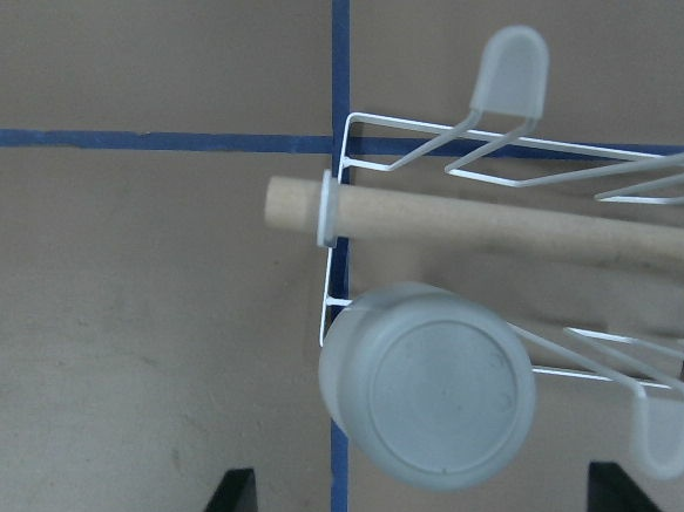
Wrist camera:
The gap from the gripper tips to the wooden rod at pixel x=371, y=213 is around 0.079 m.
